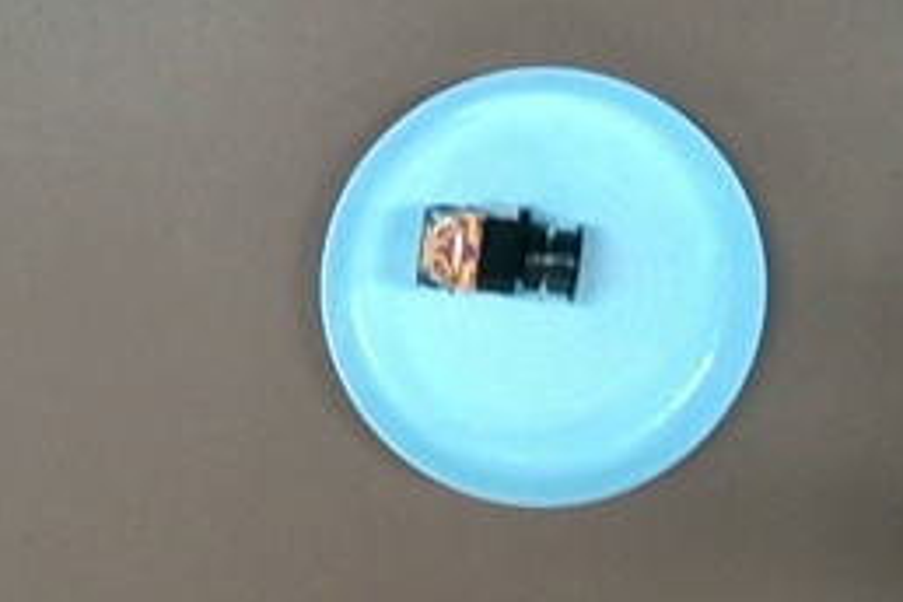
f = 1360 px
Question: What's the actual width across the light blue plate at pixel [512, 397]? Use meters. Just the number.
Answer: 0.187

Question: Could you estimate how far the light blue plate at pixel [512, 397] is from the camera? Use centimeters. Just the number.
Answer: 59.3

